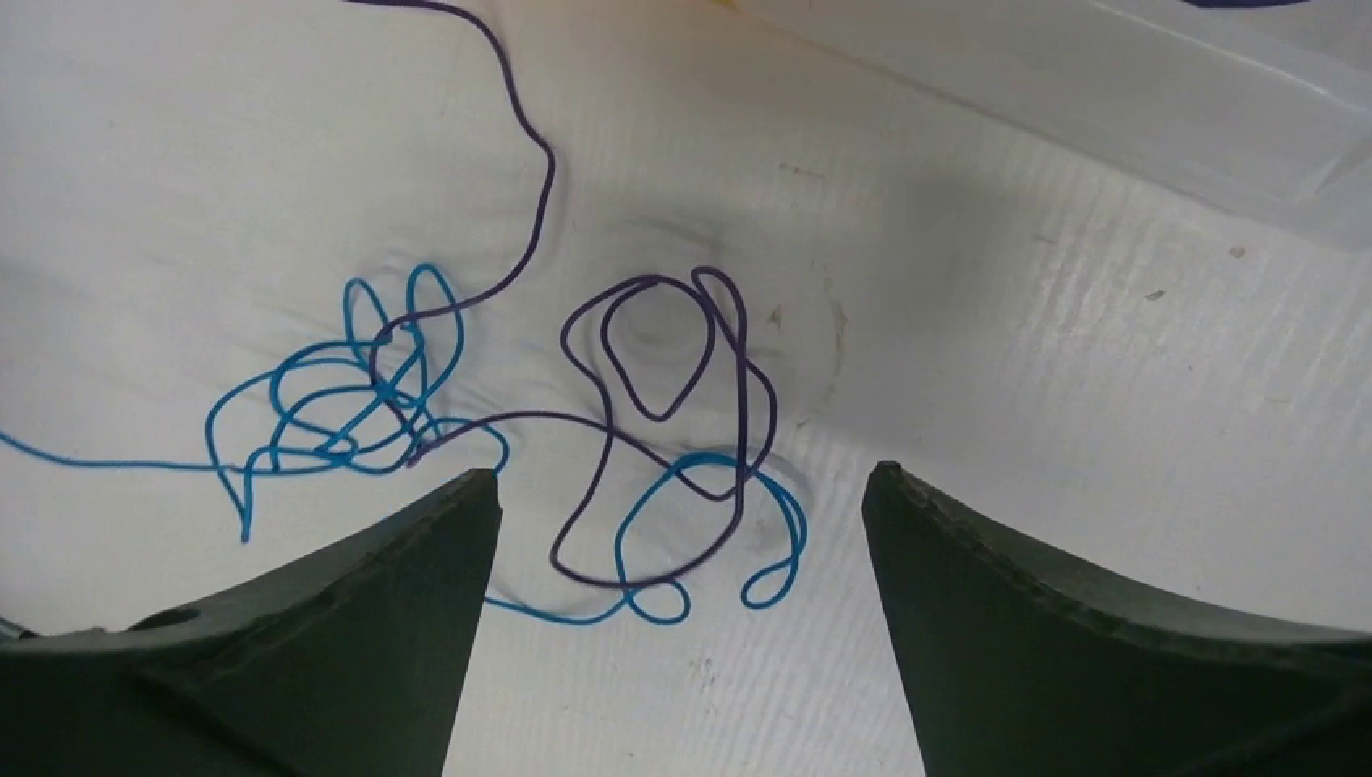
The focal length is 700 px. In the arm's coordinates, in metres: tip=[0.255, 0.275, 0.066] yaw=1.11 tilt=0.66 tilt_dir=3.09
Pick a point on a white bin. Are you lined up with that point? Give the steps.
White bin: at (1207, 96)
Where the gripper would land if lowered straight down: (725, 403)
Offset right in the image ≈ 0.101 m
Offset up in the image ≈ 0.075 m
Image right, in the arm's axes = (cos(yaw), sin(yaw)) = (cos(1.11), sin(1.11)) = (0.445, 0.896)
Image up, in the arm's axes = (-sin(yaw), cos(yaw)) = (-0.896, 0.445)
Move = offset right × image right + offset up × image up = 0.101 × (0.445, 0.896) + 0.075 × (-0.896, 0.445) = (-0.022, 0.124) m
Goal = tip + move = (0.255, 0.275) + (-0.022, 0.124) = (0.233, 0.399) m
Distance to move = √((-0.022)² + 0.124²) = 0.126 m
Lined up (within 0.02 m)? 0.126 ≥ 0.02, so no
